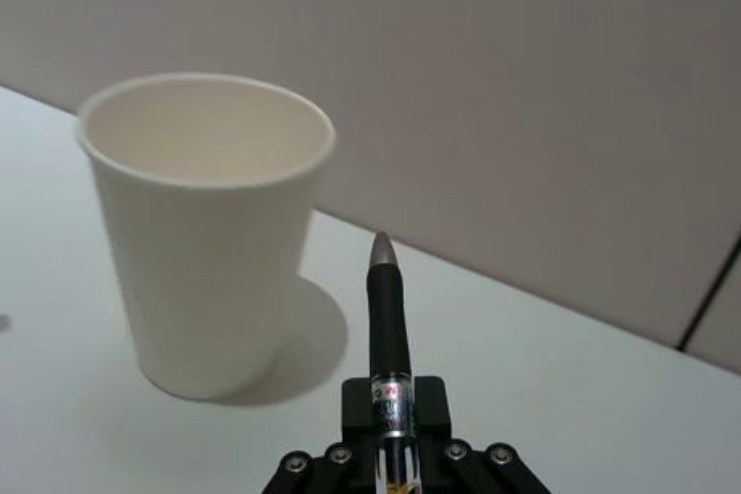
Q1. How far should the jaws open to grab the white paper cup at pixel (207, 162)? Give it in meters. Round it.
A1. About 0.07 meters.

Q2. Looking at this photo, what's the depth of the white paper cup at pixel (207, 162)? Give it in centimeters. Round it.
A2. About 28 centimeters.

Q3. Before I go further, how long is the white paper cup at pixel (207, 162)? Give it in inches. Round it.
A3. About 5 inches.

